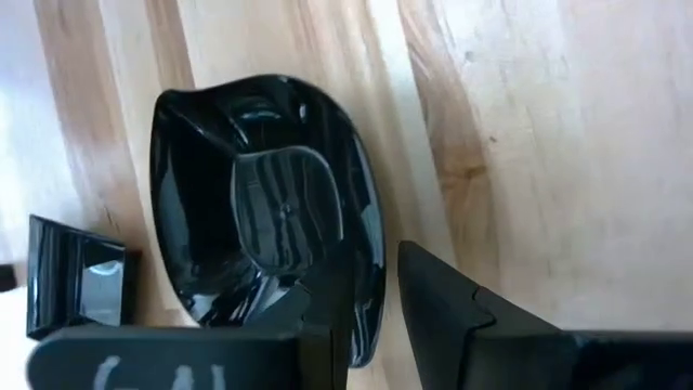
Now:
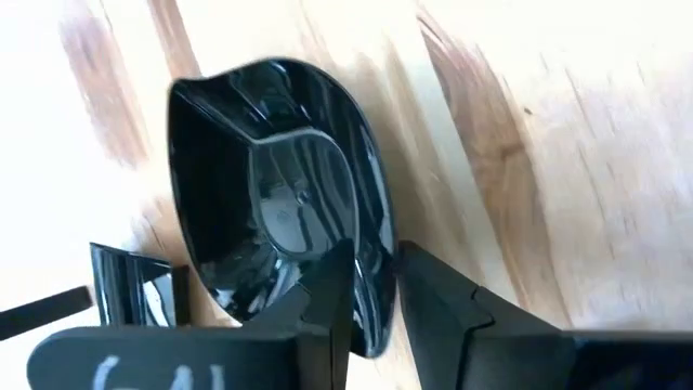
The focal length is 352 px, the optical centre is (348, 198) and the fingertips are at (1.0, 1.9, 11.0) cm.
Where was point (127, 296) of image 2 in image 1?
[64, 279]
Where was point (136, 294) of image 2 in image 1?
[75, 277]
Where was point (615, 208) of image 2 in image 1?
[555, 231]
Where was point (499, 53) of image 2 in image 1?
[476, 86]
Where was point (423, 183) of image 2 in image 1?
[395, 193]
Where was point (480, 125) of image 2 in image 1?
[451, 146]
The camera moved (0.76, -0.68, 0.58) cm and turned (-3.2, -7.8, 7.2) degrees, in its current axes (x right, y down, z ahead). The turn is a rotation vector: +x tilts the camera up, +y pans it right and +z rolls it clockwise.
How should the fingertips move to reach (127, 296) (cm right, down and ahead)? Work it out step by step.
Same point in image 1: (64, 279)
Lens distortion: small
Corrected for the turn = (64, 279) rotated by (3.2, 7.8, -7.2) degrees = (148, 281)
Shift in x = 148 − 127 = 21 px
Pixels from centre = 148 − 348 = -200 px
Depth = (focal length × move right − pixels from centre × move ahead) ÷ shift = (352 × 0.76 − (-200) × 0.58) ÷ 21 = (267.52 − (-116)) ÷ 21 = 383.52 ÷ 21 = 18.3 cm
Right of the camera ≈ -11.7 cm
Down from the camera ≈ 5.2 cm
From the fingertips = (right, down, depth) − fingertips = (-11.7, 5.2, 18.3) − (1.0, 1.9, 11.0) = (-12.7, 3.3, 7.3) cm
If I closed now, would that point be between the fingertips? no
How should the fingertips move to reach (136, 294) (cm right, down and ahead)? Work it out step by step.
Same point in image 1: (75, 277)
Lens distortion: small
Corrected for the turn = (75, 277) rotated by (3.2, 7.8, -7.2) degrees = (157, 278)
Shift in x = 157 − 136 = 21 px
Pixels from centre = 157 − 348 = -191 px
Depth = (focal length × move right − pixels from centre × move ahead) ÷ shift = (352 × 0.76 − (-191) × 0.58) ÷ 21 = (267.52 − (-110.78)) ÷ 21 = 378.3 ÷ 21 = 18.0 cm
Right of the camera ≈ -11.0 cm
Down from the camera ≈ 5.0 cm
From the fingertips = (right, down, depth) − fingertips = (-11.0, 5.0, 18.0) − (1.0, 1.9, 11.0) = (-12.0, 3.1, 7.0) cm
If I closed now, would that point be between the fingertips? no
